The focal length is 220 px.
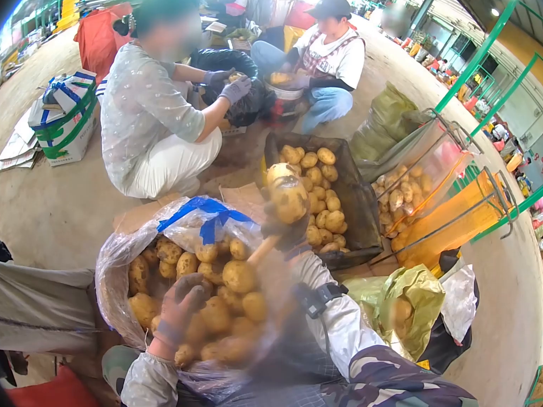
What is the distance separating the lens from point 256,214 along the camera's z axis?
65.1cm

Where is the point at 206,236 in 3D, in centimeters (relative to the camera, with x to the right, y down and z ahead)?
(-15.9, 8.1, 51.5)

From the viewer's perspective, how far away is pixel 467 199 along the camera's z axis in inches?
43.90

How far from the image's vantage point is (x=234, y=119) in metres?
0.952

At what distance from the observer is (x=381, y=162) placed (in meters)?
1.030

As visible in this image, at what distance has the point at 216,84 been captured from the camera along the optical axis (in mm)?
831

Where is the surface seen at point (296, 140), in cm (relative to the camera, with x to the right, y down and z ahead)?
(11.9, -30.3, 101.8)

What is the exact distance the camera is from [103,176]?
0.860 metres

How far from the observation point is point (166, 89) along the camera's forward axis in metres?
0.483

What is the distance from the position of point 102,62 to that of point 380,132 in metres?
2.129

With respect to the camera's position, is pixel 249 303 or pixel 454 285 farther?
pixel 454 285

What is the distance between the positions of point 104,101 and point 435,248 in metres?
1.665

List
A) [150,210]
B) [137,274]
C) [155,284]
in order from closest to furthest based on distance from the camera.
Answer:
[137,274], [155,284], [150,210]

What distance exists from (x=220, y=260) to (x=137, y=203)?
59.4 cm

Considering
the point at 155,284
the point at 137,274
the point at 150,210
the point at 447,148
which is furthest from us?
the point at 447,148

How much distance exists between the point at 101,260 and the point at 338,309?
59.2cm

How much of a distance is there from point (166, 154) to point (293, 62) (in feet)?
3.363

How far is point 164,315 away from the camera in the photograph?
1.069ft

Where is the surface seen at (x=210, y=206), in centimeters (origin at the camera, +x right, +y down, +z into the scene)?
(-14.9, 0.7, 51.7)

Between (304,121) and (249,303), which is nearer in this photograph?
(249,303)

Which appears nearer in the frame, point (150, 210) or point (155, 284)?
point (155, 284)

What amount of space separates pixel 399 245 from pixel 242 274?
92.0cm

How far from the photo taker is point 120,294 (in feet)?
1.409
